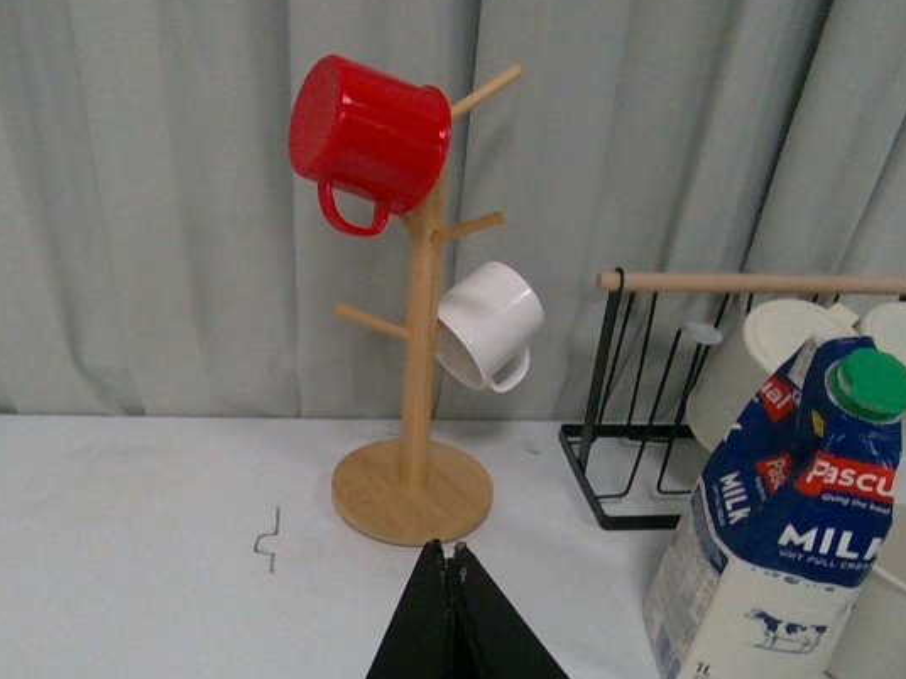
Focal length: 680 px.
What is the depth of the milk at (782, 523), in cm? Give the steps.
Physical size: about 9.0 cm
Endpoints: (696, 483), (872, 565)
Size in pixels = sqrt((872 - 696)^2 + (565 - 483)^2) = 194 px
Distance from the camera = focal length * physical size / size in pixels = 680 * 9.0 / 194 = 31.5 cm
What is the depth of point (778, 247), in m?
0.530
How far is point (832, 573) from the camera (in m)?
0.301
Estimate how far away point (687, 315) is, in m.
0.548
